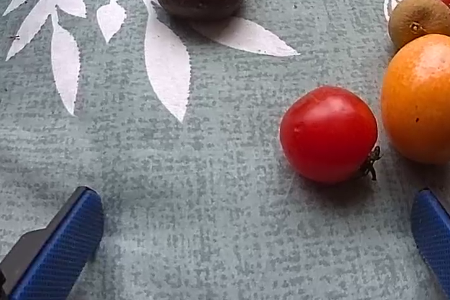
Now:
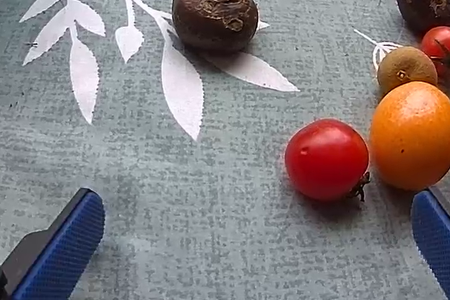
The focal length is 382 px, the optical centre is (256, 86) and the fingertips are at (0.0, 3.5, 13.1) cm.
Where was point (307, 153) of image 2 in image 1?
[302, 130]
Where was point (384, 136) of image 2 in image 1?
[396, 102]
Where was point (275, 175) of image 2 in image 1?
[273, 154]
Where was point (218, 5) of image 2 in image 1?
out of view
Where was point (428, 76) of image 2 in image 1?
[446, 27]
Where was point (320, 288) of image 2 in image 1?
[326, 286]
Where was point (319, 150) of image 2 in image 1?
[317, 125]
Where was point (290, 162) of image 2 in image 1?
[285, 141]
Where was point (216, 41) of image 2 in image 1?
[202, 8]
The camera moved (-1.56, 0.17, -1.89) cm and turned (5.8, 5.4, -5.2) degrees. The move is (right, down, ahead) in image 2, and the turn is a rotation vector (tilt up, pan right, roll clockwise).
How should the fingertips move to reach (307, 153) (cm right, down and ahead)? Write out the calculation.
Match in image 1: (302, 130)
Lens distortion: small
With the camera's turn undone = (302, 130) rotated by (-5.8, -5.4, 5.2) degrees = (260, 172)
Disparity in x = 260 - 307 = -47 px
Pixels from centre = 260 - 256 = 4 px
Depth = (focal length · move right - pixels from centre · move ahead) / disparity = (382 · (-1.56) - 4 · (-1.89)) / (-47) = (-595.92 - (-7.56)) / (-47) = -588.36 / (-47) = 12.5 cm
Right of the camera = (x - centre x) · depth / focal length = (307 - 256) · 12.5 / 382 = 1.7 cm
Down from the camera = (y - centre y) · depth / focal length = (153 - 86) · 12.5 / 382 = 2.2 cm
From the fingertips = (right, down, depth) - fingertips = (1.7, 2.2, 12.5) - (0.0, 3.5, 13.1) = (1.7, -1.3, -0.6) cm
Between the fingers? maybe
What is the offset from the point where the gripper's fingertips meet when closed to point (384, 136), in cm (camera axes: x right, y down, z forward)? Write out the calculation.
Match in image 1: (396, 102)
Lens distortion: small
With the camera's turn undone = (396, 102) rotated by (-5.8, -5.4, 5.2) degrees = (354, 151)
Disparity in x = 354 - 384 = -30 px
Pixels from centre = 354 - 256 = 98 px
Depth = (focal length · move right - pixels from centre · move ahead) / disparity = (382 · (-1.56) - 98 · (-1.89)) / (-30) = (-595.92 - (-185.22)) / (-30) = -410.7 / (-30) = 13.7 cm
Right of the camera ≈ 4.8 cm
Down from the camera ≈ 1.9 cm
From the fingertips = (right, down, depth) - fingertips = (4.8, 1.9, 13.7) - (0.0, 3.5, 13.1) = (4.8, -1.6, 0.6) cm
Between the fingers? maybe
